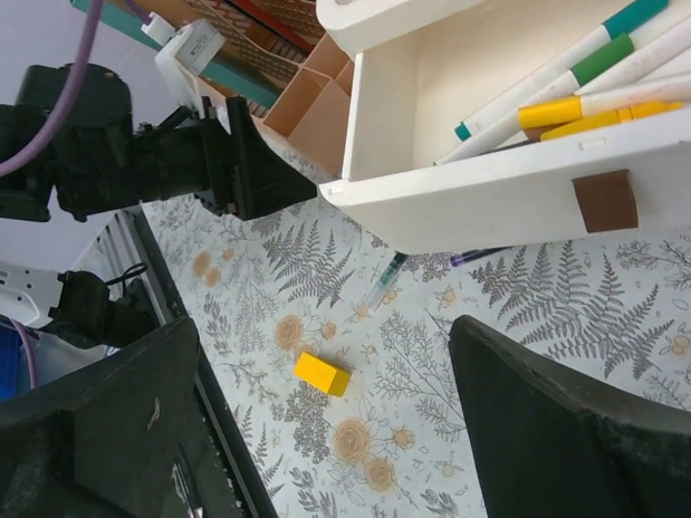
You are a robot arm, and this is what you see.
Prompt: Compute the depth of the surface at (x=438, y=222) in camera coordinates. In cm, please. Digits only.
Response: 25.9

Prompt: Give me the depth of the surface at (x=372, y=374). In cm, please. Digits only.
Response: 46.5

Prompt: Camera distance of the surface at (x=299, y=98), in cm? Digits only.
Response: 57.4

